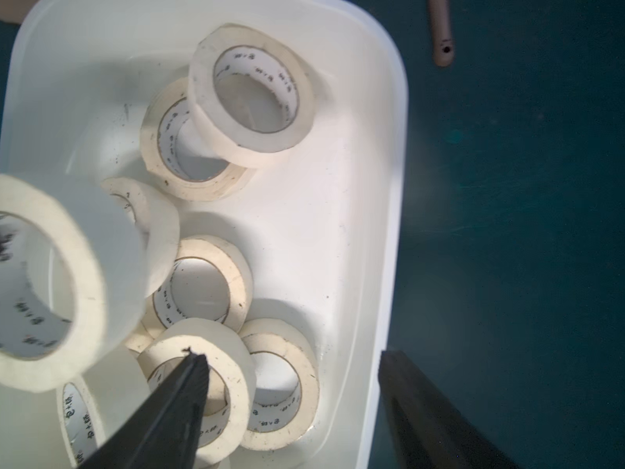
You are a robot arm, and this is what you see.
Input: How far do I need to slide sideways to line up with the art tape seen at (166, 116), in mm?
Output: left: 124 millimetres
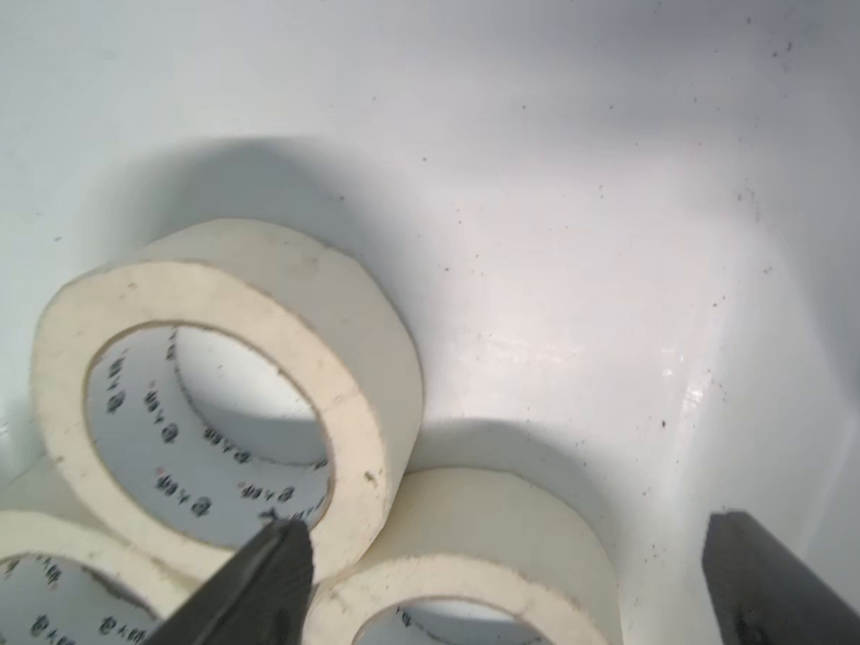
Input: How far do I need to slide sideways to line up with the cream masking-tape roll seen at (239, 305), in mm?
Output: left: 70 millimetres
